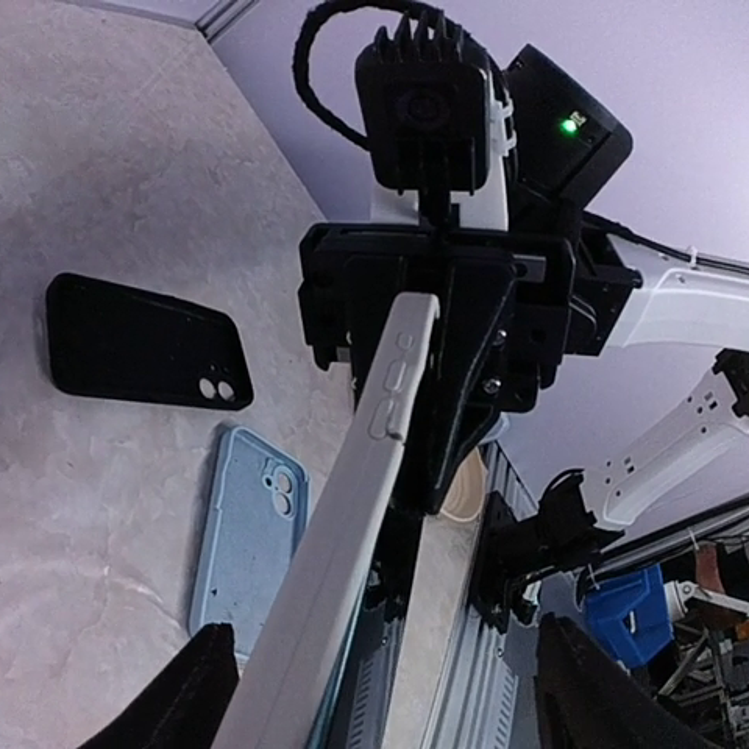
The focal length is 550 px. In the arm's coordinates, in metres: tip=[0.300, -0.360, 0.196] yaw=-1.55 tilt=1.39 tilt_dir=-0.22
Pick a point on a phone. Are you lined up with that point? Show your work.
Phone: pixel (124, 342)
Going straight down, the gripper lands at: (35, 700)
Error right in the image ≈ -0.022 m (as if seen from straight overhead; perspective puts the point's pixel right of the landing spot)
Error up in the image ≈ 0.205 m
Image right, in the arm's axes = (cos(yaw), sin(yaw)) = (cos(-1.55), sin(-1.55)) = (0.021, -1.000)
Image up, in the arm's axes = (-sin(yaw), cos(yaw)) = (1.000, 0.021)
Move = error right × image right + error up × image up = -0.022 × (0.021, -1.000) + 0.205 × (1.000, 0.021) = (0.205, 0.026) m
Goal = tip + move = (0.300, -0.360) + (0.205, 0.026) = (0.505, -0.334) m
Length of the move = √(0.205² + 0.026²) = 0.207 m
Lined up (within 0.02 m)? 0.207 ≥ 0.02, so no
